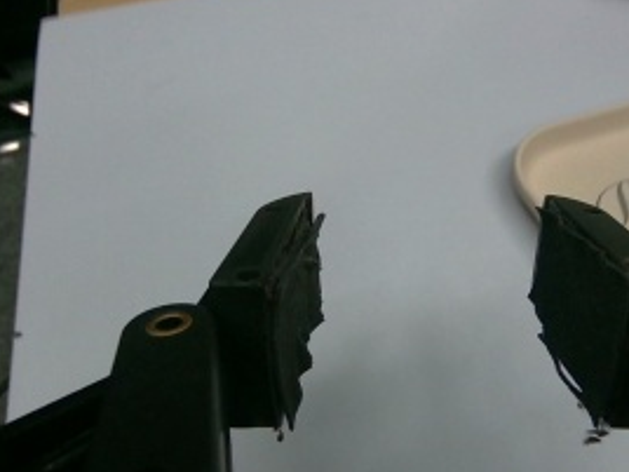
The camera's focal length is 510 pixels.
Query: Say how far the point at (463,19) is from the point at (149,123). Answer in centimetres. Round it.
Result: 21 cm
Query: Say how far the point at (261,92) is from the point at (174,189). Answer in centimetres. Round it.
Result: 8 cm
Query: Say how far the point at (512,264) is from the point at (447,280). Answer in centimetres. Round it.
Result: 3 cm
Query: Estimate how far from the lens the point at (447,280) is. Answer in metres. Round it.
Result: 0.20 m
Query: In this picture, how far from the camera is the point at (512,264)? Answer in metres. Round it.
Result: 0.20 m
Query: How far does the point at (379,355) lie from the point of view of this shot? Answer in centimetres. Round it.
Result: 19 cm
